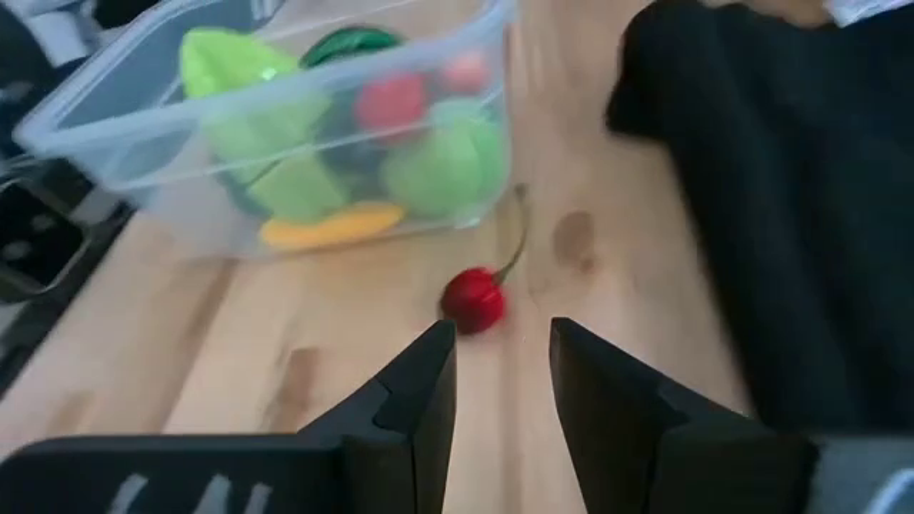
**To aim at the black cloth seen at x=773, y=186, must I shift up or down in what my camera sees?**
up

**how far is the tub seen at x=129, y=136 off the gripper centerline, left or right?**
4 in left

**What is the projected distance from the fingertips to the black cloth seen at x=773, y=186 along the approach direction?**
about 2 in

**Test item: indicate whether the black cloth seen at x=773, y=186 is located left or right of the gripper.**
right

**what is distance of the red cherry seen at x=474, y=299 to the camera**
about 6 in

